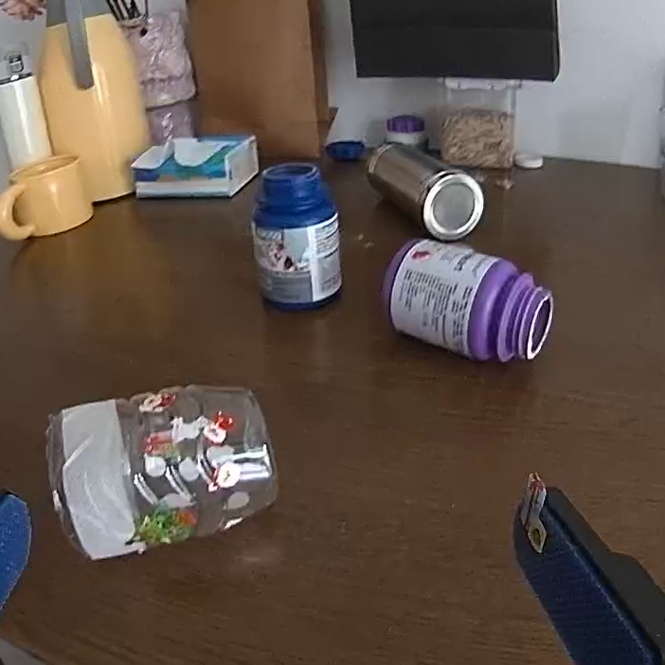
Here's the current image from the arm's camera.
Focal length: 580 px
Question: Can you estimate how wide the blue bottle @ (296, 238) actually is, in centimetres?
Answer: I'd put it at 6.2 centimetres.

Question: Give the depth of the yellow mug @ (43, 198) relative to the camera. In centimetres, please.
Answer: The yellow mug @ (43, 198) sits about 62.9 centimetres away.

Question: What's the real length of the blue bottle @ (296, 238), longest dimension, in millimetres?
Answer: It's 106 millimetres long.

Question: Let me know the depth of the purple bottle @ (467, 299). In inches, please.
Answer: Close to 12.7 inches.

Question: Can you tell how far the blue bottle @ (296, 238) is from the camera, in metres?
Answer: It's roughly 0.401 metres from the lens.

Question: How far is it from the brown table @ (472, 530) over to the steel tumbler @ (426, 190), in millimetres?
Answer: Around 332 millimetres, point to point.

